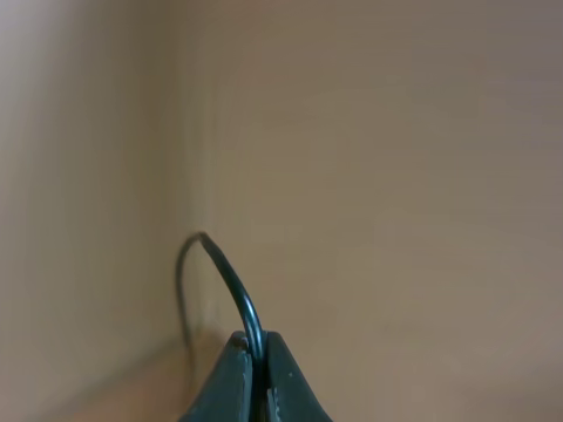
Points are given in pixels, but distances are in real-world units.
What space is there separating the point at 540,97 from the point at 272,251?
0.350 meters

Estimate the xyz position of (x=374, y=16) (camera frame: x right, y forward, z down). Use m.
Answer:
(0.086, 0.356, -0.180)

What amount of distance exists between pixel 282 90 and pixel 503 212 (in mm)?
264

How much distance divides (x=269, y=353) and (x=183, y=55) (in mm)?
510

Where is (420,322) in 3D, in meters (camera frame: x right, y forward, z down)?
(0.144, 0.405, 0.117)

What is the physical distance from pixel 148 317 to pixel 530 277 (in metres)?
0.549

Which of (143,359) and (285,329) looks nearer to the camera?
(285,329)

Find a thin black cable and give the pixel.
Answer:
(233,285)

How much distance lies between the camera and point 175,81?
51.3 cm

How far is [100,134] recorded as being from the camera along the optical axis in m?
0.462

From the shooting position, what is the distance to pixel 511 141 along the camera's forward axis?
0.305 metres

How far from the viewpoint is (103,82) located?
0.443 m

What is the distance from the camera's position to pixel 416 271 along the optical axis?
0.391 m

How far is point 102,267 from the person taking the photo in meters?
0.536

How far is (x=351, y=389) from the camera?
1.666ft

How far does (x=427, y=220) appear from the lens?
36.9 centimetres

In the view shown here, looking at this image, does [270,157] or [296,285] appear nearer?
[270,157]

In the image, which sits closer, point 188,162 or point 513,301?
point 513,301
